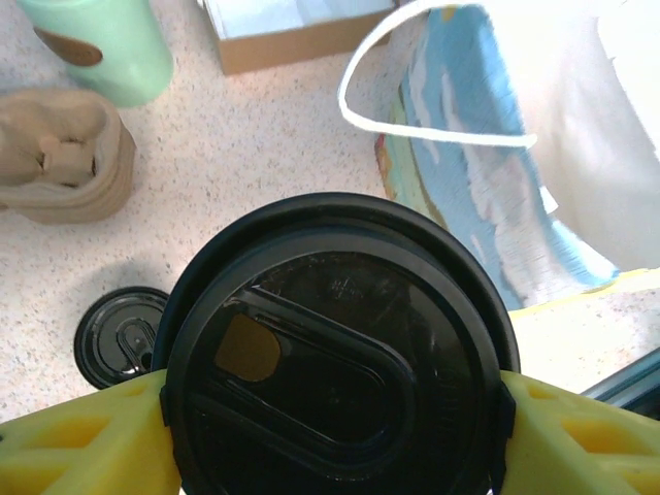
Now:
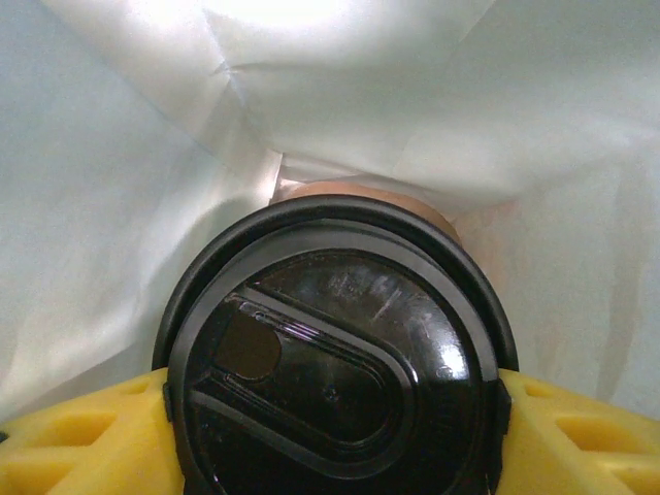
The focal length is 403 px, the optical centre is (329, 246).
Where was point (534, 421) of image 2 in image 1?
on the gripper
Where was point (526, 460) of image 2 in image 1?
on the gripper
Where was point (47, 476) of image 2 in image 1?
on the gripper
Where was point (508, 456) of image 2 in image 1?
on the gripper
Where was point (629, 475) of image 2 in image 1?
on the gripper
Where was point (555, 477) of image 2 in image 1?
on the gripper
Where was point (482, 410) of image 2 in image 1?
on the gripper
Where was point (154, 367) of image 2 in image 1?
on the gripper
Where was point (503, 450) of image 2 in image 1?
on the gripper
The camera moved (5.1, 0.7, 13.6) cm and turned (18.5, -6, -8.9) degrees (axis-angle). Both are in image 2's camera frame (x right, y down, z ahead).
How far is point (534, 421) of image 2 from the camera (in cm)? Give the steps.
Same point in image 1: it moves with the camera, so can't triangulate
Estimated depth: about 6.9 cm
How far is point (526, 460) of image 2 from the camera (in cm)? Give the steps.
Same point in image 1: it moves with the camera, so can't triangulate
Estimated depth: about 7.2 cm
